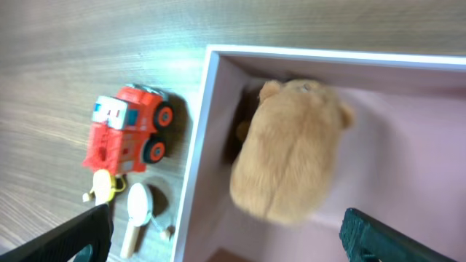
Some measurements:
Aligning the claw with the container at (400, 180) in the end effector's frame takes 14.4 cm to the right and 5.0 cm down.
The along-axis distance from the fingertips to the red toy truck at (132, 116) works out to 15.6 cm.
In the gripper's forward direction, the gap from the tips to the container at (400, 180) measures 9.2 cm.
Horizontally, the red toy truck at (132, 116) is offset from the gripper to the left.
